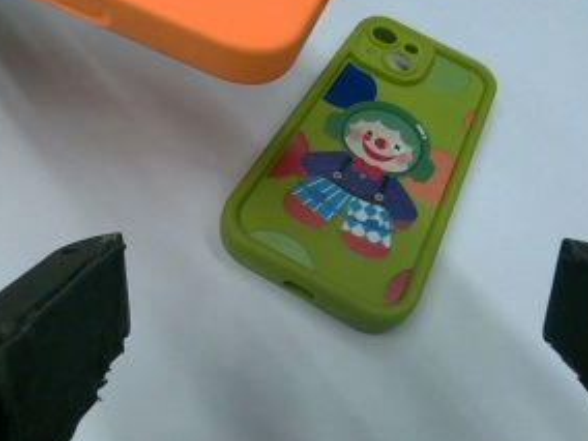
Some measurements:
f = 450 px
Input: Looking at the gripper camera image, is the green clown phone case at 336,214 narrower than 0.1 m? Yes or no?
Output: Yes
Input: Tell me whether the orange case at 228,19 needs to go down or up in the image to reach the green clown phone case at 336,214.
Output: Down
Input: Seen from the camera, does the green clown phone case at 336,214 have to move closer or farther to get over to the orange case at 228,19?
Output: Closer
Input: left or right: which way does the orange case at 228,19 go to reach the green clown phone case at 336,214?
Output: Right
